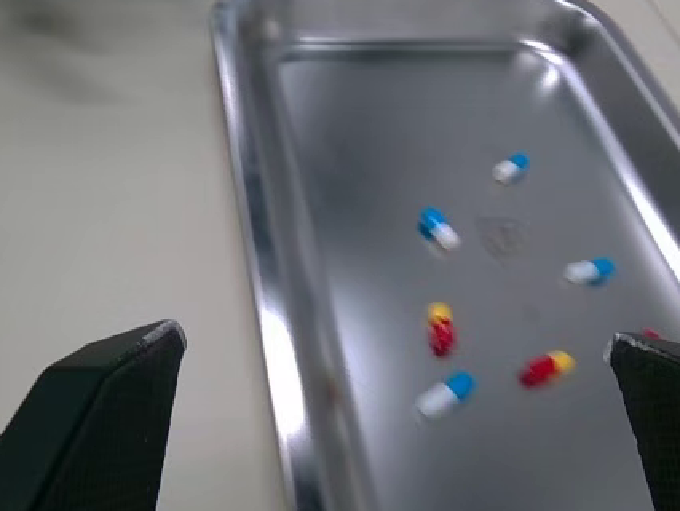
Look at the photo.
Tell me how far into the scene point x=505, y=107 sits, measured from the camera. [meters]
0.319 m
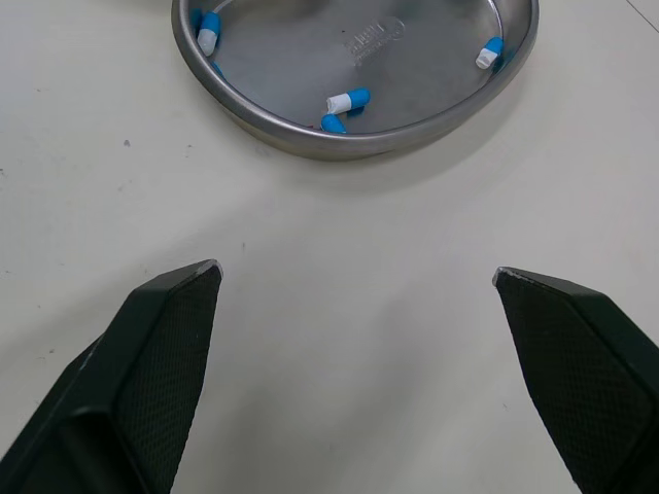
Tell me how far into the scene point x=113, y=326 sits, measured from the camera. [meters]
0.065 m
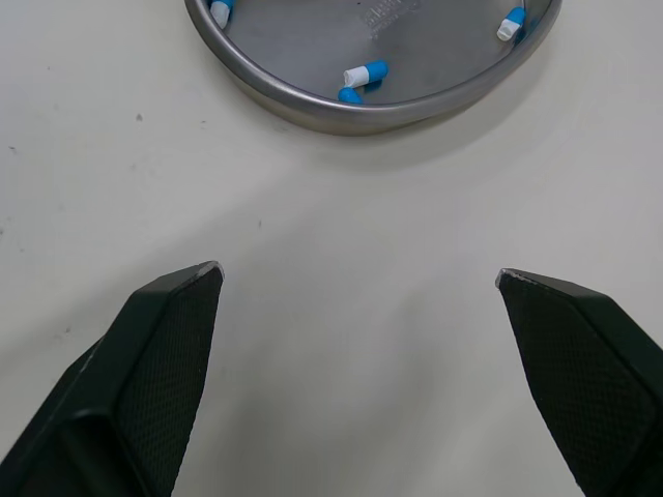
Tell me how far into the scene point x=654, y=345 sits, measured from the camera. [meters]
0.063 m
